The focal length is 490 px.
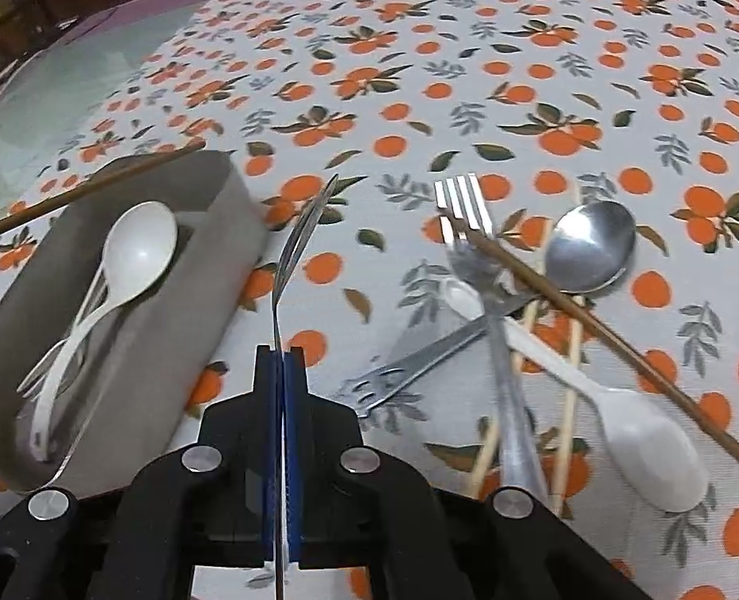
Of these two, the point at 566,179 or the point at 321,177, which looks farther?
the point at 321,177

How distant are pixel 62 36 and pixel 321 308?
1.751m

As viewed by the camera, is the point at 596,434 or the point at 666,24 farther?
the point at 666,24

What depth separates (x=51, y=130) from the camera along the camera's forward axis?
50.6cm

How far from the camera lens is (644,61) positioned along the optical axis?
30.7 cm

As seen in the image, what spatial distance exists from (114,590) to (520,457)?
0.162 m

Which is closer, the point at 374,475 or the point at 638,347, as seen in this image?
the point at 374,475

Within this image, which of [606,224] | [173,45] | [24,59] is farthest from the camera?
[24,59]

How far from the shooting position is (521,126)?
0.962ft

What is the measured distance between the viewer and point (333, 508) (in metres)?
0.077

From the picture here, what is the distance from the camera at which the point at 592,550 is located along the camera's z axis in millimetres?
64

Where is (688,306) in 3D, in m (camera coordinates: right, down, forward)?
(0.155, 0.008, 0.198)

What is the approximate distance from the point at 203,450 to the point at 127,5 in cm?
177.8

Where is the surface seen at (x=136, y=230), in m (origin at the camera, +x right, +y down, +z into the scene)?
(-0.144, -0.042, 0.276)

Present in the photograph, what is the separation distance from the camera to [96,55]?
0.644 metres

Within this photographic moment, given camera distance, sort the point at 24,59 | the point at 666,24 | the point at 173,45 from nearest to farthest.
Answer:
the point at 666,24 < the point at 173,45 < the point at 24,59

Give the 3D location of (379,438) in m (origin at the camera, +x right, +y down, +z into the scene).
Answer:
(0.006, 0.059, 0.201)

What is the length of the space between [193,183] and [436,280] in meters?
0.156

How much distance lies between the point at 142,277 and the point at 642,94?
358mm

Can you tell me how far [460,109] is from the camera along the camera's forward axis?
317 millimetres

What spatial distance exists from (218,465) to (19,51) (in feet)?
6.764

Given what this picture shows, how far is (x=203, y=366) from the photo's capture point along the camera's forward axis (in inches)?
9.29

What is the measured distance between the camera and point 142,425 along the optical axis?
0.648 feet
